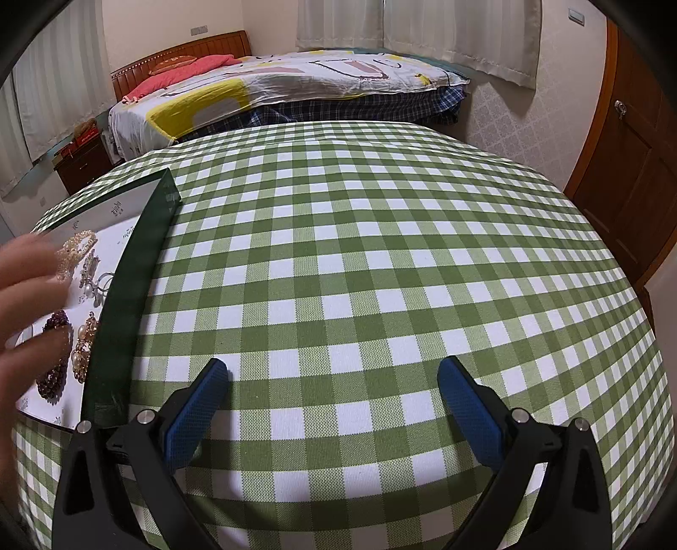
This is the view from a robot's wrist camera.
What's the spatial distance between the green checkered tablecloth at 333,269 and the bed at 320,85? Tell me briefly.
62.7 cm
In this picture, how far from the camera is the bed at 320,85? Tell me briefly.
Roughly 51.1 cm.
